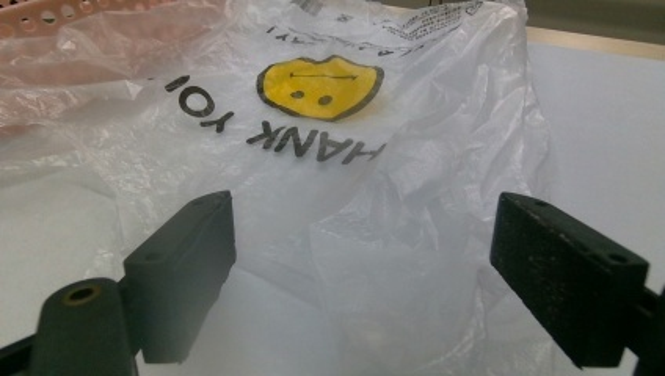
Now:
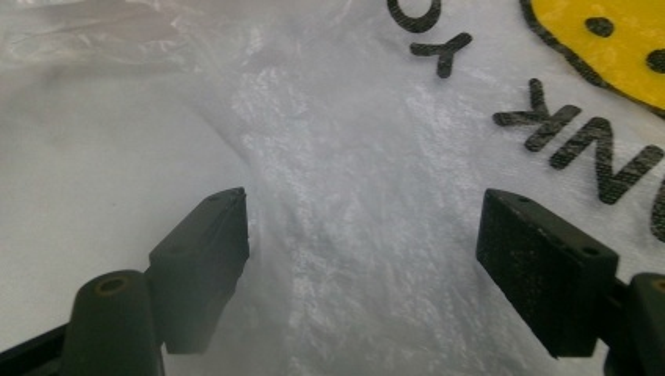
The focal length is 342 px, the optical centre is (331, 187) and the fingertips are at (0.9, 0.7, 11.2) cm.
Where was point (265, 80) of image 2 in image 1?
[114, 151]
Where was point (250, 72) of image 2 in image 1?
[104, 148]
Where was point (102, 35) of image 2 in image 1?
[8, 162]
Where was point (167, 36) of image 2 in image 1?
[53, 152]
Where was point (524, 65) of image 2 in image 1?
[260, 117]
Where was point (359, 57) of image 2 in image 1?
[170, 133]
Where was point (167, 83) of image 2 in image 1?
[55, 177]
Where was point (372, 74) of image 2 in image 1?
[179, 139]
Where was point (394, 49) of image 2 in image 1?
[189, 126]
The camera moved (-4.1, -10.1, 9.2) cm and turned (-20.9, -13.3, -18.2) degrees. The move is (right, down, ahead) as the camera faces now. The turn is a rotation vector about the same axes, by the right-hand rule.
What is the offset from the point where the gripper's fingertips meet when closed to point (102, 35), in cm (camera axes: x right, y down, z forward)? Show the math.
In image 1: (8, 162)
Lens distortion: small
Without the rotation = (8, 162) rotated by (20.9, 13.3, 18.2) degrees = (141, -44)
Disparity in y = -44 - 35 = -79 px
Pixels from centre = -44 - 187 = -231 px
Depth = (focal length * move down - pixels from centre * move ahead) / disparity = (342 * (-10.1) - (-231) * 9.2) / (-79) = (-3454.2 - (-2125.2)) / (-79) = -1329 / (-79) = 16.8 cm
Right of the camera = (x - centre x) * depth / focal length = (102 - 331) * 16.8 / 342 = -11.2 cm
Down from the camera = (y - centre y) * depth / focal length = (35 - 187) * 16.8 / 342 = -7.5 cm
Offset = (right, down, depth) - fingertips = (-11.2, -7.5, 16.8) - (0.9, 0.7, 11.2) = (-12.1, -8.2, 5.6) cm
Would the fingertips close on that exact spot? no
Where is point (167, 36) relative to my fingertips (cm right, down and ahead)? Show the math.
In image 1: (53, 152)
Lens distortion: small
Without the rotation = (53, 152) rotated by (20.9, 13.3, 18.2) degrees = (179, -45)
Disparity in y = -45 - 36 = -81 px
Pixels from centre = -45 - 187 = -232 px
Depth = (focal length * move down - pixels from centre * move ahead) / disparity = (342 * (-10.1) - (-232) * 9.2) / (-81) = (-3454.2 - (-2134.4)) / (-81) = -1319.8 / (-81) = 16.3 cm
Right of the camera = (x - centre x) * depth / focal length = (167 - 331) * 16.3 / 342 = -7.8 cm
Down from the camera = (y - centre y) * depth / focal length = (36 - 187) * 16.3 / 342 = -7.2 cm
Offset = (right, down, depth) - fingertips = (-7.8, -7.2, 16.3) - (0.9, 0.7, 11.2) = (-8.7, -7.9, 5.1) cm
Would the fingertips close on that exact spot? no
